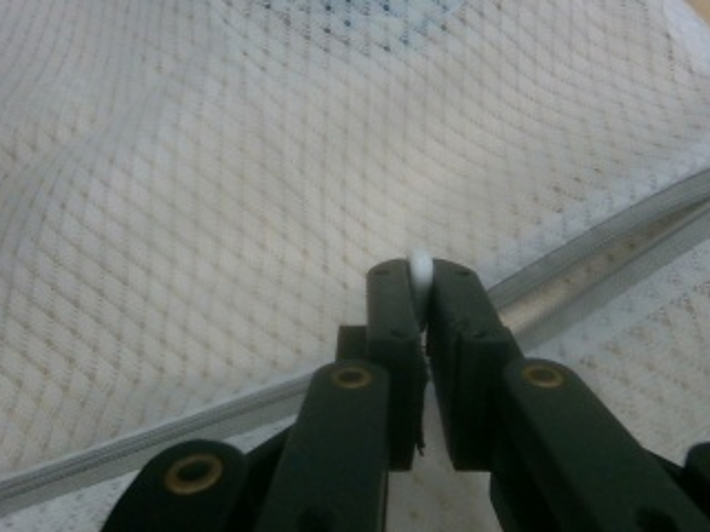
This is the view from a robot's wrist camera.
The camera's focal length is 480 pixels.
- Which one is closer to the lens, the point at 89,338 or the point at 615,486, in this image?
= point at 615,486
- What is the depth value of the point at 555,340 (mm)? Number only.
= 126
- What's the depth of the point at 444,466 in this frame (mm)? Number only.
= 98
- How much is the distance from the point at 615,486 to the point at 100,63 (mm)? Number only.
= 194
- The point at 47,307 — depth (mm)? Number only.
= 141
- between the point at 291,262 and the point at 100,63 which is further from camera
= point at 100,63
